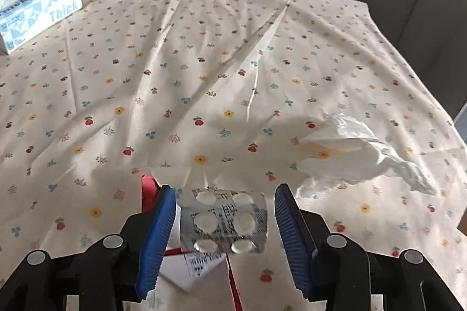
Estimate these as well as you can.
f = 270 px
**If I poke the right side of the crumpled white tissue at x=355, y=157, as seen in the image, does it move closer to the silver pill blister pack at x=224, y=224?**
yes

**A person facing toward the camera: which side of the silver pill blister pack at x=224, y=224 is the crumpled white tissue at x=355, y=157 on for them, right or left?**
left

